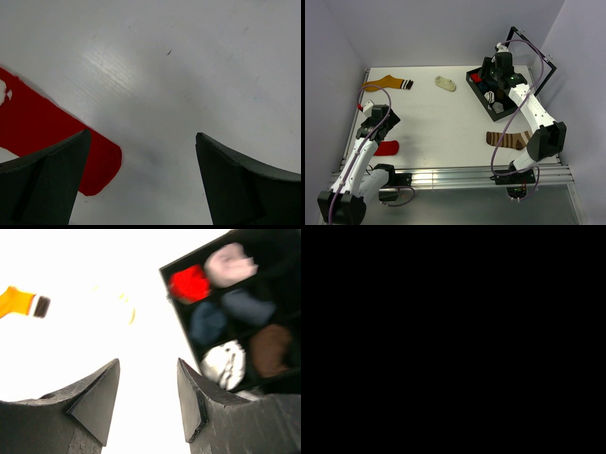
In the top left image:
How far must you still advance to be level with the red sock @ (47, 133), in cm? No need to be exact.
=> Around 5 cm forward.
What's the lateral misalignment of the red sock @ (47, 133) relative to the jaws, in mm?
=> Estimate: 136 mm to the left.
